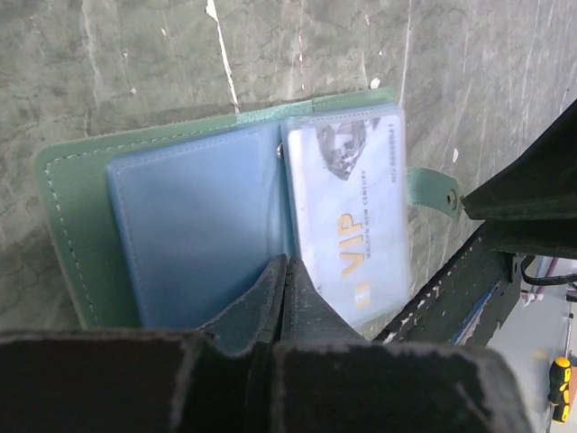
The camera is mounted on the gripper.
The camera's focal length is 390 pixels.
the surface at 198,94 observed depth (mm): 123
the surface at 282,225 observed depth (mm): 144
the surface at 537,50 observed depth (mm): 366
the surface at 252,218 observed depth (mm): 135
